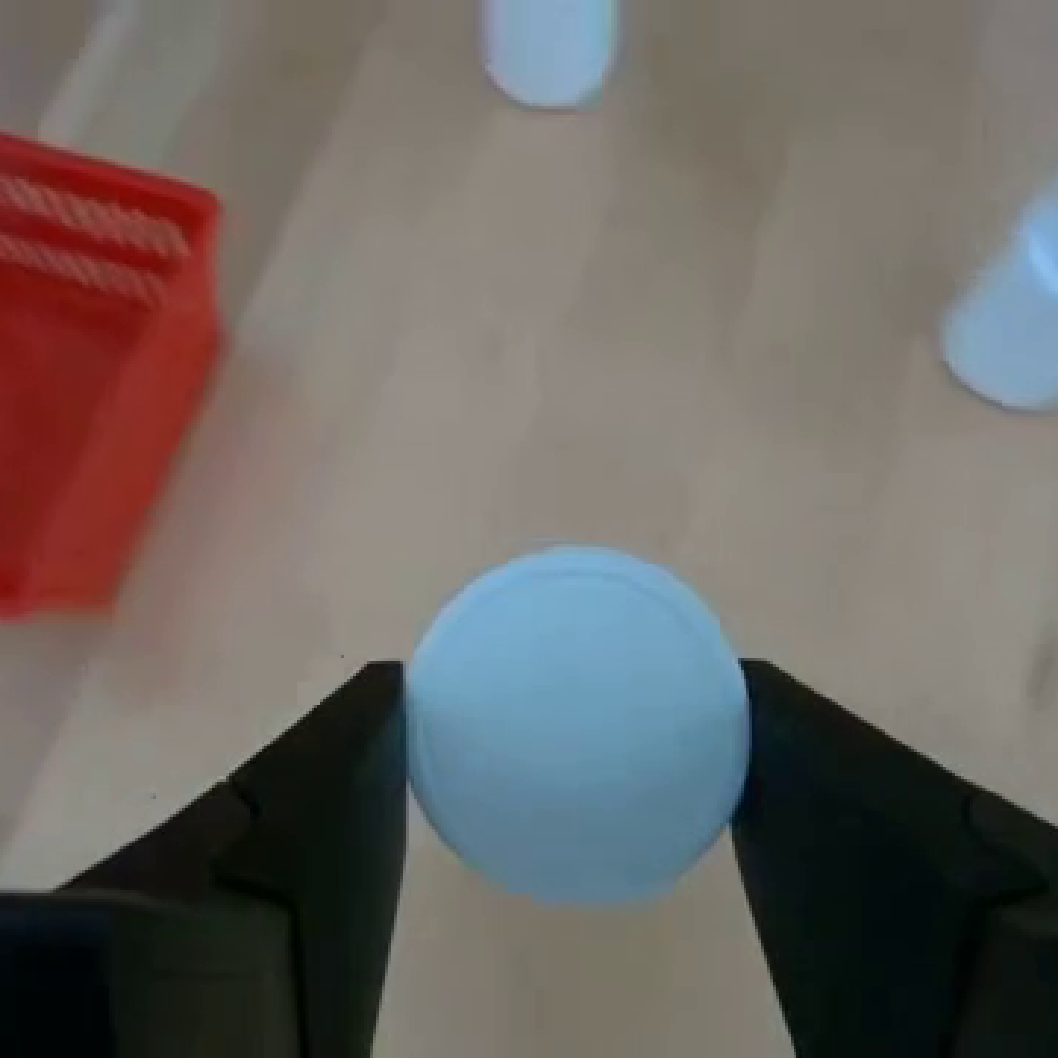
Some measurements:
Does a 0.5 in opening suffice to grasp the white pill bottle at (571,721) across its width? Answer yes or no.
no
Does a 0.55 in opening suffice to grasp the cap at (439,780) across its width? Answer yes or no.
no
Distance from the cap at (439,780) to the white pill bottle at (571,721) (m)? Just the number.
0.014
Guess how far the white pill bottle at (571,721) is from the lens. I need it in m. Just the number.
0.090
